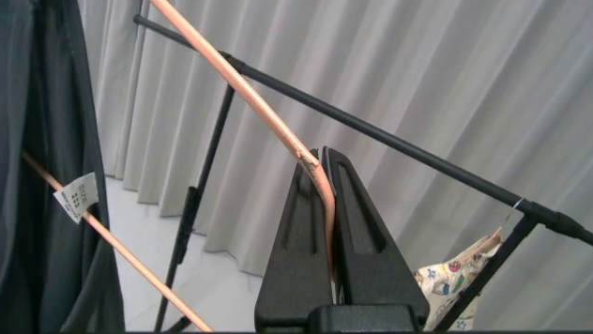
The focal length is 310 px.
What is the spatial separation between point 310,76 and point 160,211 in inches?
47.15

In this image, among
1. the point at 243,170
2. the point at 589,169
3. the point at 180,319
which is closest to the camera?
the point at 589,169

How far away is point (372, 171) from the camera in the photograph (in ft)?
3.98

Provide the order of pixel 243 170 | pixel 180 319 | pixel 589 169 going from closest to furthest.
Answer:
pixel 589 169 < pixel 180 319 < pixel 243 170

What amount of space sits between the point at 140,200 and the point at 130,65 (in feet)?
2.61

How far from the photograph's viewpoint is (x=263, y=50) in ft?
4.22

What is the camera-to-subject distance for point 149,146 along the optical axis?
1.71m

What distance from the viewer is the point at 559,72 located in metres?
0.88

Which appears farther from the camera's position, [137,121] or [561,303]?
[137,121]

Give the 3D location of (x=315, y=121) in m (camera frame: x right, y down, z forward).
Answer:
(0.082, -0.194, 1.286)

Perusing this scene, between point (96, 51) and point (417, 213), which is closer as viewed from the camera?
point (417, 213)

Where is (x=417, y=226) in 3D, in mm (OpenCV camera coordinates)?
(466, 230, 1167)

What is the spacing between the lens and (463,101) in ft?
3.29

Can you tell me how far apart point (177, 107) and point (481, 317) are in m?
1.69

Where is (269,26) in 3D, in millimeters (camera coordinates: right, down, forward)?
(-111, -584, 1253)

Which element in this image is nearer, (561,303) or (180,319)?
(561,303)

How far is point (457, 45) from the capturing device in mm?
976

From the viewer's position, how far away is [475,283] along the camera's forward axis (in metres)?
0.61

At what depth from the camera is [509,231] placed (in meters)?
0.57

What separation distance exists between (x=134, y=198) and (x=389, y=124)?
1563 millimetres

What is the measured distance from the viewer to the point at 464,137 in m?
1.02

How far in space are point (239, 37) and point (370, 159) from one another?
2.488ft

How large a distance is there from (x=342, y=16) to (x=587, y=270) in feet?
3.87
